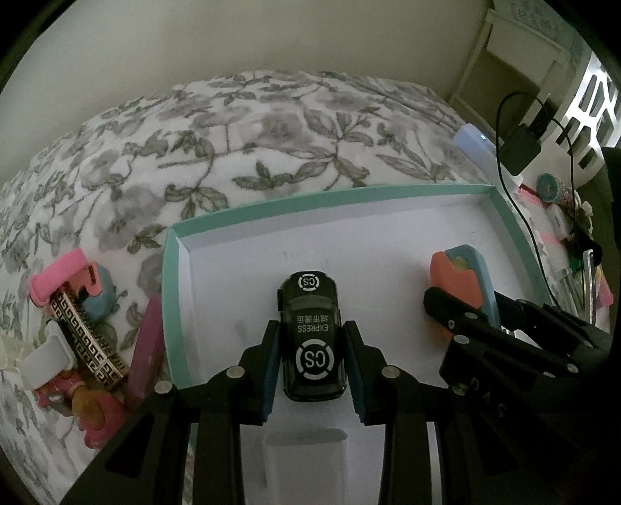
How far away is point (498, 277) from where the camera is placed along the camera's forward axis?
0.564 ft

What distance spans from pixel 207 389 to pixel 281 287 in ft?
0.25

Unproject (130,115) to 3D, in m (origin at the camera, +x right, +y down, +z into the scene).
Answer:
(-0.266, -0.226, 0.225)

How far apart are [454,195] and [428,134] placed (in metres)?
0.13

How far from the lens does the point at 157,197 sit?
166 mm

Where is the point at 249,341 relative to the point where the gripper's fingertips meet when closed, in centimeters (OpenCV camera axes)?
(-3.5, 0.9, 0.2)

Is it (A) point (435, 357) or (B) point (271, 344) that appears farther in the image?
(A) point (435, 357)

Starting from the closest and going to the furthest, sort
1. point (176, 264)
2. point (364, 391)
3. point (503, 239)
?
point (364, 391) → point (176, 264) → point (503, 239)

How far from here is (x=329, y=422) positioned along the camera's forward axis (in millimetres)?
118

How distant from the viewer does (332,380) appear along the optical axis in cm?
10.5

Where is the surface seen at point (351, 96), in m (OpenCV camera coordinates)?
(0.059, -0.238, 0.269)

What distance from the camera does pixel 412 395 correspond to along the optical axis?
6.4cm

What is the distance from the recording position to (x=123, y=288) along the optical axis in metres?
0.14

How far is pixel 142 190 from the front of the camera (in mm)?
160

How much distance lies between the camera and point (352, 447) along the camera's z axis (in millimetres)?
112

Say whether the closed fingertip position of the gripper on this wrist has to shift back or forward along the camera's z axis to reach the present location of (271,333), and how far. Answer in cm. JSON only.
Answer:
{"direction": "back", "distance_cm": 2.3}

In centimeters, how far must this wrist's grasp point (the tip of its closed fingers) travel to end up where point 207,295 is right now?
6.7

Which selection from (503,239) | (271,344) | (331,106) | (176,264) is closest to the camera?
(271,344)

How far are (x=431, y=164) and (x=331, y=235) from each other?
165mm

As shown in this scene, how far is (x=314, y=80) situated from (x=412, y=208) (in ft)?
0.88

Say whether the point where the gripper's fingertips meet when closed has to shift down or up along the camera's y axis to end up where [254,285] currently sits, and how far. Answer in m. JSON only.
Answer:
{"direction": "up", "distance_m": 0.023}

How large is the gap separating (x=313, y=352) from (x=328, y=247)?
0.08m

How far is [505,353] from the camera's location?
0.224 feet

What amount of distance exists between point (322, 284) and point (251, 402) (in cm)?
7.5

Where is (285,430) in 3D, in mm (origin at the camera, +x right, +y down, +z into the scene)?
(-14, 94, 113)

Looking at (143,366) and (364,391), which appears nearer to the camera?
(364,391)

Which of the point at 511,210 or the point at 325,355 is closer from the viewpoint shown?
the point at 325,355
